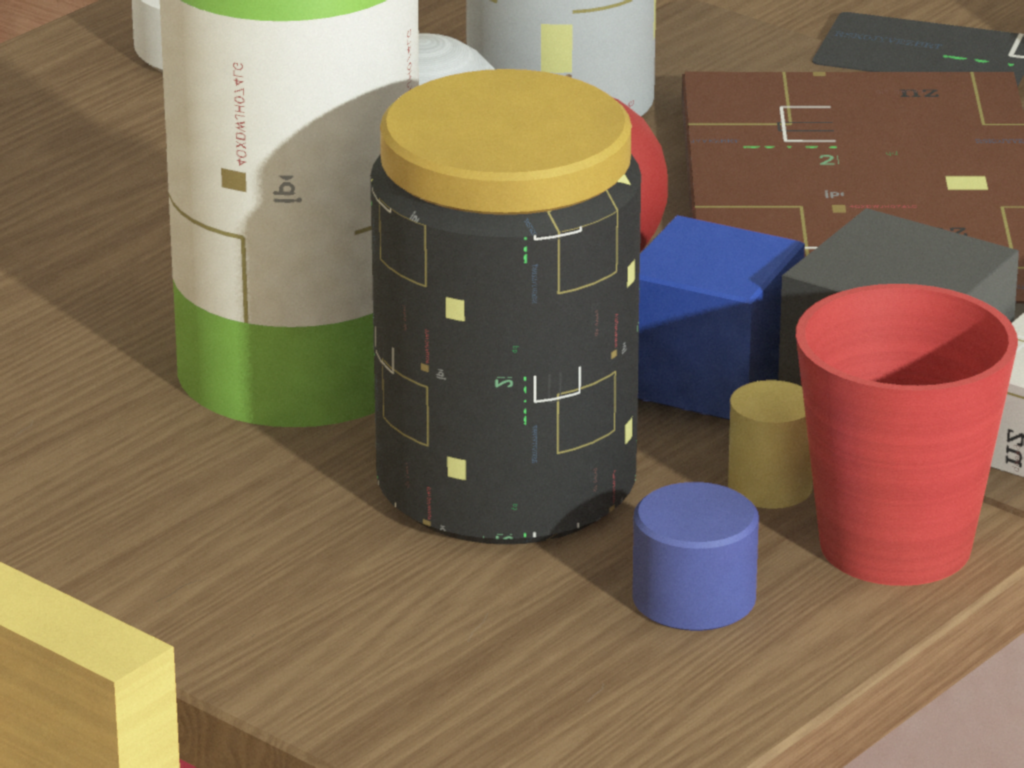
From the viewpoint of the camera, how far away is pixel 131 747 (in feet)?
3.186

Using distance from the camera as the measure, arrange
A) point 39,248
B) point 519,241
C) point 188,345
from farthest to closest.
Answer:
1. point 39,248
2. point 188,345
3. point 519,241

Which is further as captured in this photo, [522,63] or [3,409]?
[522,63]

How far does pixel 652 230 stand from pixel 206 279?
7.17 inches

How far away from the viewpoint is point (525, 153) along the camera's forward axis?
128.7 centimetres

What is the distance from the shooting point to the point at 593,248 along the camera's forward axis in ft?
4.244

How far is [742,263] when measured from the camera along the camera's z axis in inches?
55.36

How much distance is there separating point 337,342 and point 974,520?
23.3 centimetres

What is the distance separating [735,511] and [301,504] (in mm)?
159

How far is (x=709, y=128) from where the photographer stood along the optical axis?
158.6 cm

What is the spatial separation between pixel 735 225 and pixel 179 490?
260 millimetres

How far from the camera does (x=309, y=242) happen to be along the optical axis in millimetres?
1376

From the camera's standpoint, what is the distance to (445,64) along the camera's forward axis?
151.7 centimetres

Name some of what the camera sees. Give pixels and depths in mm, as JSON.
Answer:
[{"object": "cylinder", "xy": [769, 445], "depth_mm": 1352}, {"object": "card", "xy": [918, 47], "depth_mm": 1679}]

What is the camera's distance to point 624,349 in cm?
132.7

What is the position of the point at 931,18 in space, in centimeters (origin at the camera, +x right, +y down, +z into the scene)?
(17.8, -15.5, 171.3)

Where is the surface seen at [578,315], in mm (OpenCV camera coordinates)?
(21, -22, 1302)

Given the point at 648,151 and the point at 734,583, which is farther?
the point at 648,151
